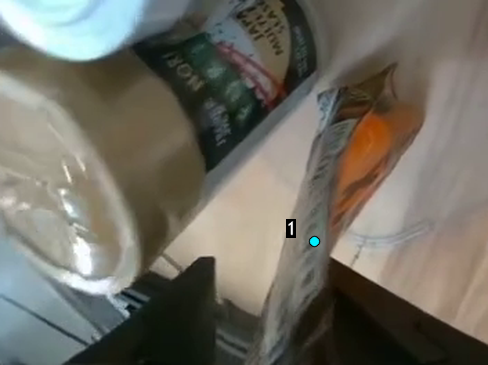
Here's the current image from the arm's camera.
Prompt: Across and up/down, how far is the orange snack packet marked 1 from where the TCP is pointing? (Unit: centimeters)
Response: right: 0.5 / up: 2.3

